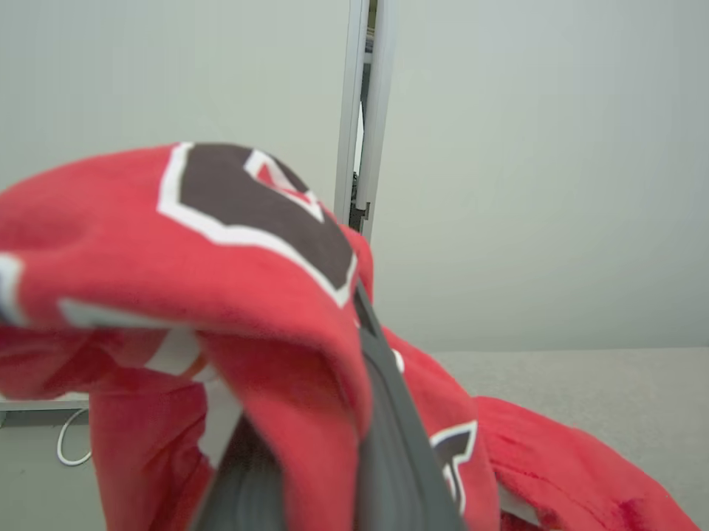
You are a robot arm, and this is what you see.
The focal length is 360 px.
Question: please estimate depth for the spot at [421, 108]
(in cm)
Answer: about 62.8 centimetres

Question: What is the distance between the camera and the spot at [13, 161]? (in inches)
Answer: about 20.0 inches

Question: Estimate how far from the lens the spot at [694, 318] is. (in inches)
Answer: about 39.1 inches

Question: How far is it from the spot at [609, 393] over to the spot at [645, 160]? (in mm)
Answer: about 574 millimetres

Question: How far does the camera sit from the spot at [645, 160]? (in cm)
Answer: about 75.9 centimetres

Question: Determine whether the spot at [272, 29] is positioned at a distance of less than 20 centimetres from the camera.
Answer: no

